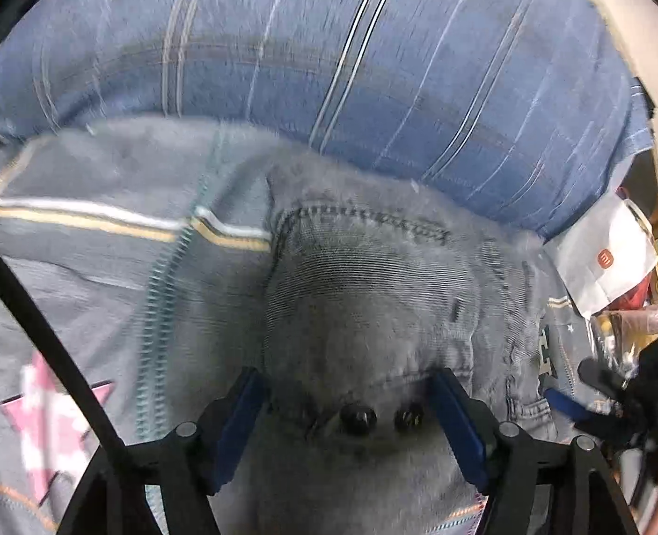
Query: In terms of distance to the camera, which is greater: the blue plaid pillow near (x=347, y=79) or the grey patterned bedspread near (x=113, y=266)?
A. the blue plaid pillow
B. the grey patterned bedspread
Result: A.
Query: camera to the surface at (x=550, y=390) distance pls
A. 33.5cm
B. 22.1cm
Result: B.
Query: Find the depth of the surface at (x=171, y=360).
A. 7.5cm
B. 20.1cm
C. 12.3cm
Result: C.
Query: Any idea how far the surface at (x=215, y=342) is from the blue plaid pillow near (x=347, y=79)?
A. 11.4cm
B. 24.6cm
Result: B.
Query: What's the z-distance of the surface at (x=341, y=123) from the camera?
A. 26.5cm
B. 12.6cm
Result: A.
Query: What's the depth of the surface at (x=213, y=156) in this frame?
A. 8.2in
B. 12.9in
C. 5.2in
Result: A.
